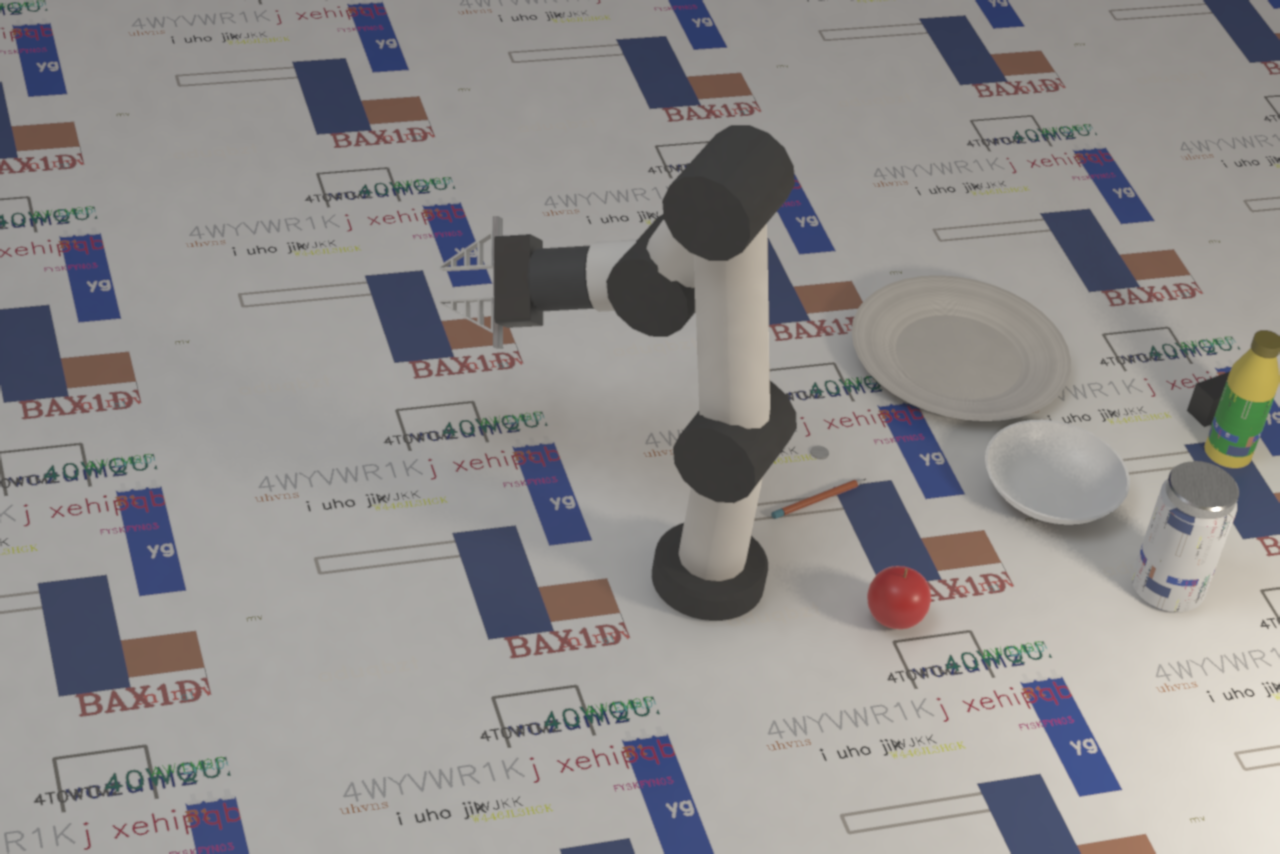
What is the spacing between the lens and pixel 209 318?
9.418 feet

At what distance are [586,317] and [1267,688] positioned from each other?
81.0 cm

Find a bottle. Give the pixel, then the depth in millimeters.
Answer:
[1245, 403], 2831 millimeters

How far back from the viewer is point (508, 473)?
108.31 inches

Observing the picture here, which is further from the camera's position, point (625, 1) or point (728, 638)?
point (625, 1)

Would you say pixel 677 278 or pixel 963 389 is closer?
pixel 677 278

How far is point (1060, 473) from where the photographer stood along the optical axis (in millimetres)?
2844

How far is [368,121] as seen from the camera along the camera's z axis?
10.358 feet

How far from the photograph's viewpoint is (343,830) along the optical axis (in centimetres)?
239.3

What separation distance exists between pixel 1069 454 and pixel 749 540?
16.51 inches

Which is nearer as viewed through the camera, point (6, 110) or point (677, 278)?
point (677, 278)

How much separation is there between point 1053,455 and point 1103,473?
0.056 metres

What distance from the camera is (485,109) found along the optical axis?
320.1 cm

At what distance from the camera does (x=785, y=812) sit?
8.095ft

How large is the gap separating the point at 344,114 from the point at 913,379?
0.738m

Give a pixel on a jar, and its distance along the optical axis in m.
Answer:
[1185,536], 2.644 m

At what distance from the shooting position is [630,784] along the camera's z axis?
2470 millimetres

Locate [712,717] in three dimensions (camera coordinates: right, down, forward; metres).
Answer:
(0.067, 0.268, 2.542)

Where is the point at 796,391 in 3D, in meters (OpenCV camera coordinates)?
(0.164, -0.037, 2.896)
